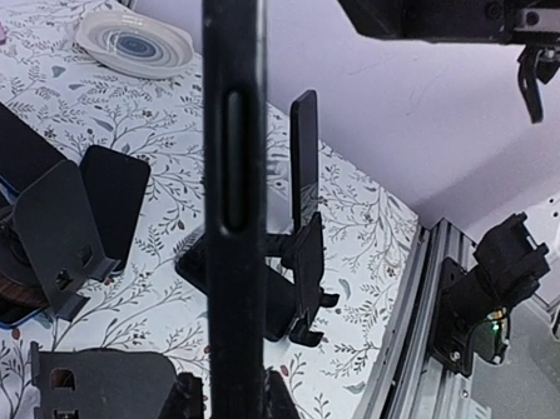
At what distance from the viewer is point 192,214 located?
1.388 feet

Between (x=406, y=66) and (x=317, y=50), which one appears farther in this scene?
(x=317, y=50)

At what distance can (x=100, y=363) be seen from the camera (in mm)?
247

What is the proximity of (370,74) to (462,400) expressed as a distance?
1.592ft

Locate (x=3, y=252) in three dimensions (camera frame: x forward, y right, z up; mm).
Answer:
(265, -200, -35)

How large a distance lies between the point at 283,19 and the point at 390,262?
1.377 feet

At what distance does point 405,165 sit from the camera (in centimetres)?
68.8

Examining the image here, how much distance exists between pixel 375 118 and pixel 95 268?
1.676 ft

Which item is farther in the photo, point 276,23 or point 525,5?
point 276,23

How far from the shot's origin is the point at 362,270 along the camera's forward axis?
49.8 centimetres

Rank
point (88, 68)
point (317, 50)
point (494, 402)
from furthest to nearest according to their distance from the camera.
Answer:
point (317, 50)
point (88, 68)
point (494, 402)

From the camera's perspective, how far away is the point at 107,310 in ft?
1.00

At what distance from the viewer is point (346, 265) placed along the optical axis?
19.20 inches

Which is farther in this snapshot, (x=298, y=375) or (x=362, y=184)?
(x=362, y=184)

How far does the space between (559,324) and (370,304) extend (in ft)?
1.53

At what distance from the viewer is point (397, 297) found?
49.6 centimetres

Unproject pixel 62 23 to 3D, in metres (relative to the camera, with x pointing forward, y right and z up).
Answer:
(0.556, -0.334, 0.288)

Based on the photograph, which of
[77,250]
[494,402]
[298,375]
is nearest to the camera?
[77,250]

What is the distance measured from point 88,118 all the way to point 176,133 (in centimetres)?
10.9

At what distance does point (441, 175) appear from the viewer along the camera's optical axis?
2.200 feet

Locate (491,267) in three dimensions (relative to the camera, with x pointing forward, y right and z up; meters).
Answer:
(0.447, 0.242, -0.068)

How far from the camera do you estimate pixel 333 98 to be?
0.68 m

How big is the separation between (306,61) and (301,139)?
1.088 feet
